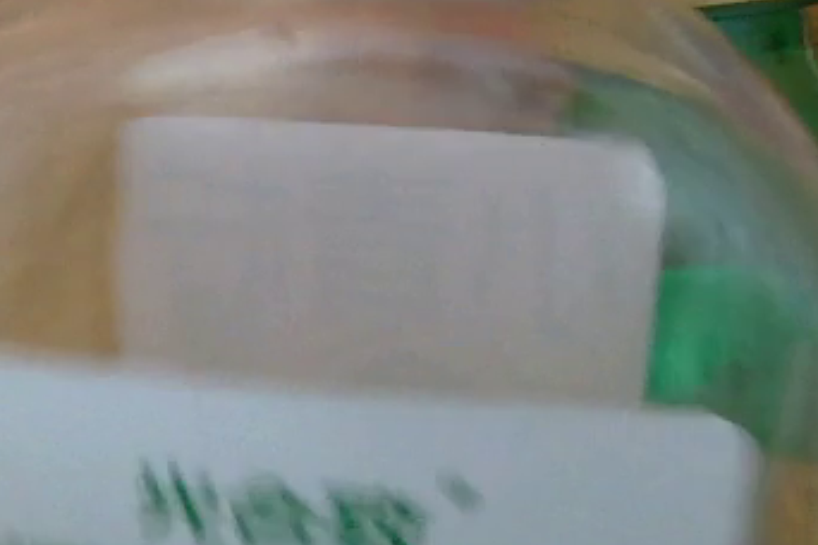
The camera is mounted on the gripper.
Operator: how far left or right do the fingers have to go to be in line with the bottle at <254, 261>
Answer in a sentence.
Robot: Compared with the fingertips, the bottle at <254, 261> sits off to the side by 0.3 in left.
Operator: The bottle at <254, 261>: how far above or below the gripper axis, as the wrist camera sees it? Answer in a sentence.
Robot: Aligning the fingers with the bottle at <254, 261>, as seen in the wrist camera, takes a vertical move of 1.5 in up.
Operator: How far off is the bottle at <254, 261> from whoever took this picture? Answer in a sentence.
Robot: Seen from the camera, the bottle at <254, 261> lies at a depth of 2.4 in.
